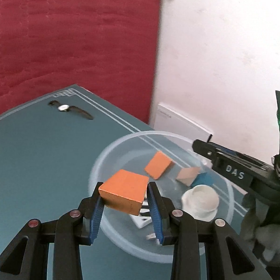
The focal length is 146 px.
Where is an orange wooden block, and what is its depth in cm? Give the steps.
Position in the image: (124, 194)
Opposite edges: (101, 185), (145, 197)
Apparent span = √((145 - 101)² + (197 - 185)²) = 46 px
Actual span ≈ 3.2 cm
Depth = focal length · actual span / apparent span = 146 · 3.2 / 46 = 10.2 cm
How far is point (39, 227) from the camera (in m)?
0.060
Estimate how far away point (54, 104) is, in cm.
39.3
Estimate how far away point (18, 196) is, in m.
0.181
